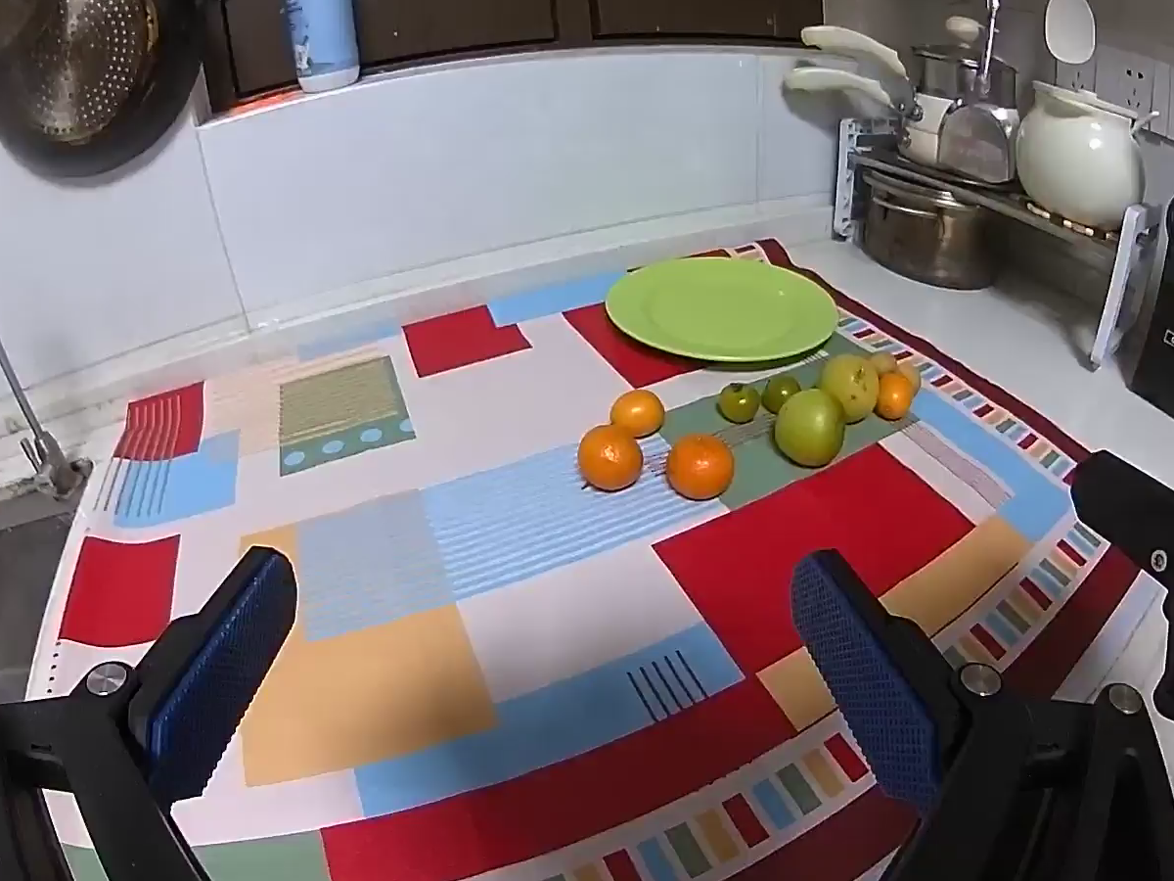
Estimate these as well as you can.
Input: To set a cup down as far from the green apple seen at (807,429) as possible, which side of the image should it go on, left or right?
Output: left
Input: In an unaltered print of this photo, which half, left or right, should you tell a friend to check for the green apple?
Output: right
